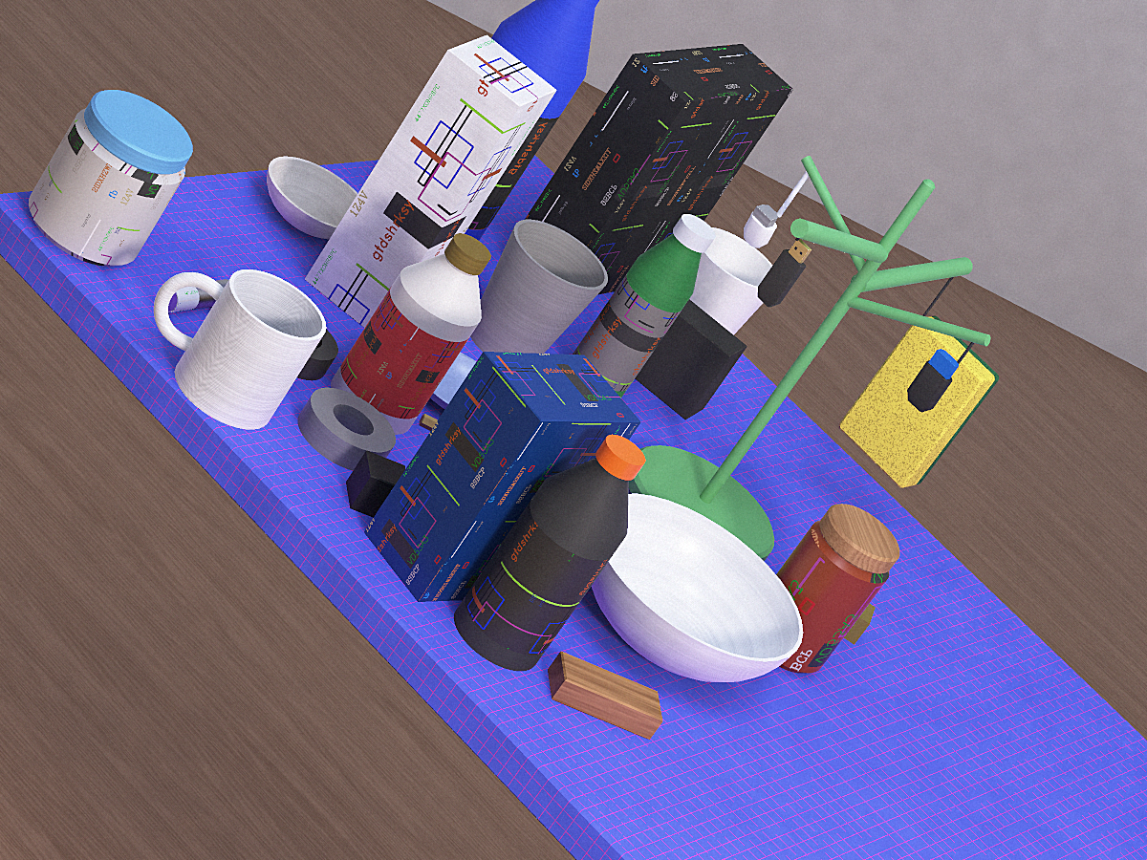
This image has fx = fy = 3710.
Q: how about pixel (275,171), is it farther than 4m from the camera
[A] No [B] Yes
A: A
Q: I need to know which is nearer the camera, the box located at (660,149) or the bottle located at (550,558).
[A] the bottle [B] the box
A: A
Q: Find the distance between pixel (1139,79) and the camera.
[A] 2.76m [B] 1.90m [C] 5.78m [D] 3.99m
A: C
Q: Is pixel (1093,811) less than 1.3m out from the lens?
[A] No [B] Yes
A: A
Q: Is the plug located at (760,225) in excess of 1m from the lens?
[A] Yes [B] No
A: A
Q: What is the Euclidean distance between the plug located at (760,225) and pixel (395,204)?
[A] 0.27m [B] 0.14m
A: A
